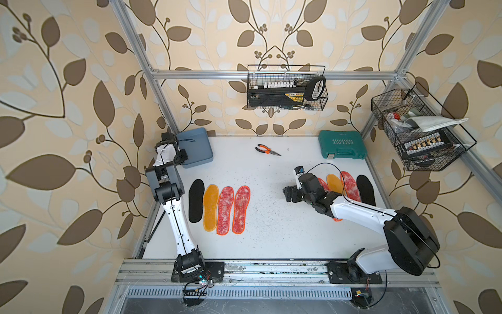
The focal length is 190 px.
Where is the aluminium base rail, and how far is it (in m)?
(128, 272), 0.764 m
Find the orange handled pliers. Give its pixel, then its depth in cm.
(268, 151), 114.3 cm
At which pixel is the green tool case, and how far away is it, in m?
(334, 144), 1.129 m
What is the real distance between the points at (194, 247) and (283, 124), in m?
0.83
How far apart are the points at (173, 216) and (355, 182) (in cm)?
87.3
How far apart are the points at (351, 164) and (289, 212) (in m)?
0.48
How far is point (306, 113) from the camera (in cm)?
113.2
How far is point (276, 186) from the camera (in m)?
1.00
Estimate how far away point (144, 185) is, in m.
0.93
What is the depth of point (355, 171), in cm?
107.8
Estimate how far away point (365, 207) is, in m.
0.54
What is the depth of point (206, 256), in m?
0.81
